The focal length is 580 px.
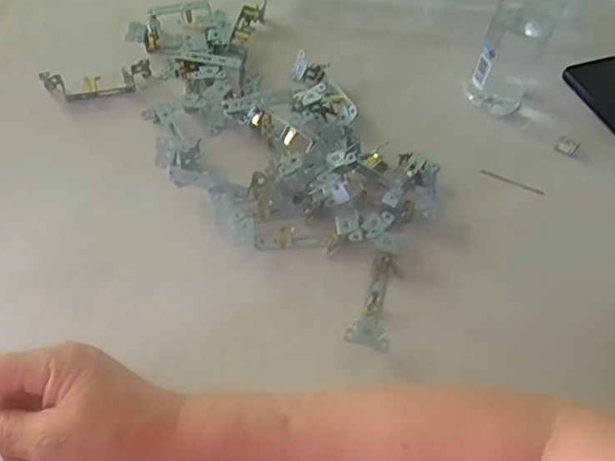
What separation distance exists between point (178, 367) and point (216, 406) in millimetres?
93

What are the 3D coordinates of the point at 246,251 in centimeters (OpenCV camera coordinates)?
(-5.1, 1.8, 48.6)

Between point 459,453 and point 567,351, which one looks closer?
point 459,453

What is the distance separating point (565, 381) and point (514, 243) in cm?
12.4

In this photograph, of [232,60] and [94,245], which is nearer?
[94,245]

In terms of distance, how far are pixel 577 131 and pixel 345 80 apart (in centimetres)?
23.9

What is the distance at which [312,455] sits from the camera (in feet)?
1.096

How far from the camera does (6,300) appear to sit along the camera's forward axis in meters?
0.442

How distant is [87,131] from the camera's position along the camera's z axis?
55.8 centimetres

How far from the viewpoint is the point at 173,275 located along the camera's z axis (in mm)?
470

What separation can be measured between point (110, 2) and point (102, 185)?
300 mm

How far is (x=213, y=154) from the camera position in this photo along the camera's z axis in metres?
0.561

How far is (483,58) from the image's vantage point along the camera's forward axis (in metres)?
0.573

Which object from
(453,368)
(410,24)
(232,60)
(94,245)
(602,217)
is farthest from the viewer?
(410,24)

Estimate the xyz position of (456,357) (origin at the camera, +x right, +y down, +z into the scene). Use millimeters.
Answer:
(112, 96, 443)

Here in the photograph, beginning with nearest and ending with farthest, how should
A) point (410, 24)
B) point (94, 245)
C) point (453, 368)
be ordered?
point (453, 368), point (94, 245), point (410, 24)

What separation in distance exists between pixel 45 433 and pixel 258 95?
36.1 centimetres

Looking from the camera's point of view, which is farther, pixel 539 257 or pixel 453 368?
pixel 539 257

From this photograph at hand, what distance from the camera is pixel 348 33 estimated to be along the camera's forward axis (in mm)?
673

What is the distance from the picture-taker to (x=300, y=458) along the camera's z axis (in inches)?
13.19

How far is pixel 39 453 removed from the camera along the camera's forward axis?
1.021ft

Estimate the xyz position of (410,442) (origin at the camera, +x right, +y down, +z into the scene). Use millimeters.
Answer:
(58, 120, 331)

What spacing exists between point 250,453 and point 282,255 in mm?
190
